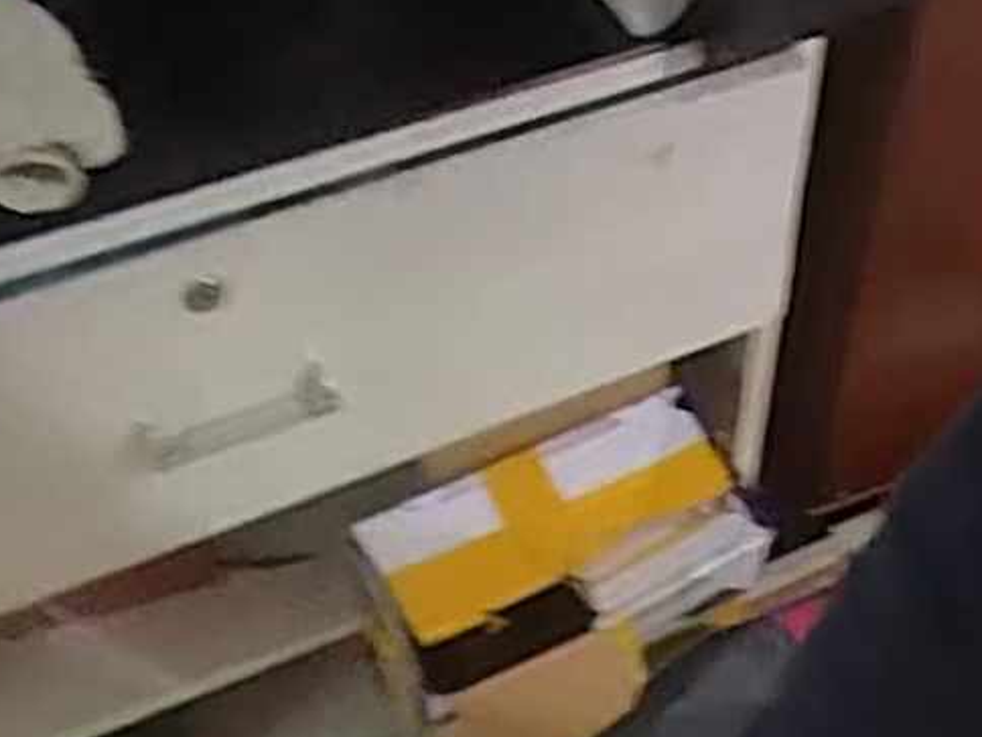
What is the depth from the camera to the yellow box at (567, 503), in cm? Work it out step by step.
Edge pixels: (385, 590), (717, 445)
Physical size parallel to the image plane ≈ 23.6 cm
Apparent size = √((717 − 385)² + (590 − 445)²) = 362 px
Focal length ≈ 1500 px
Depth = focal length × physical size / apparent size = 1500 × 23.6 / 362 = 97.8 cm
